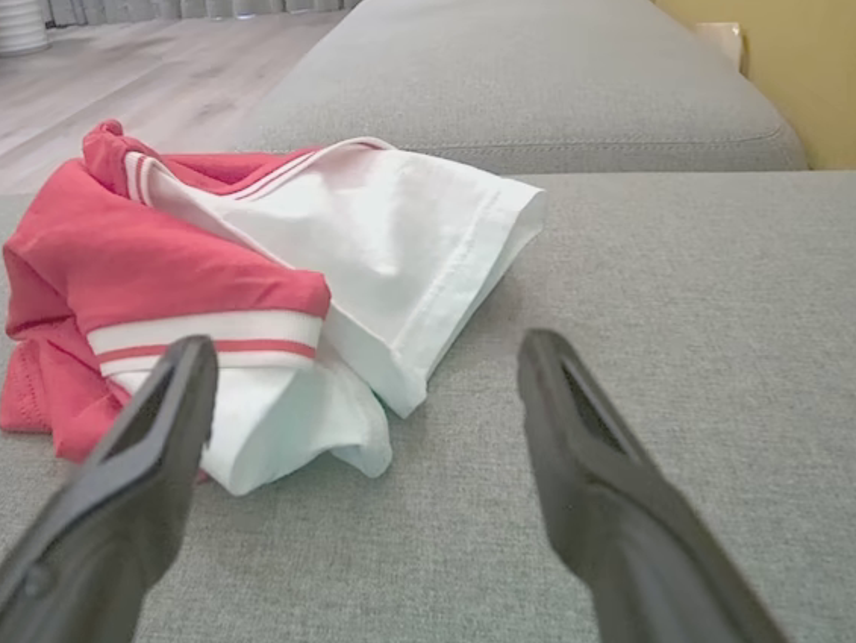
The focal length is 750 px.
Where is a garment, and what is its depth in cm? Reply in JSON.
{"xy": [156, 226], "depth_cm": 25.1}
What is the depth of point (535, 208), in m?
0.292
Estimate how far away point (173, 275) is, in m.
0.241
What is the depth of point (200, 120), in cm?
211.8
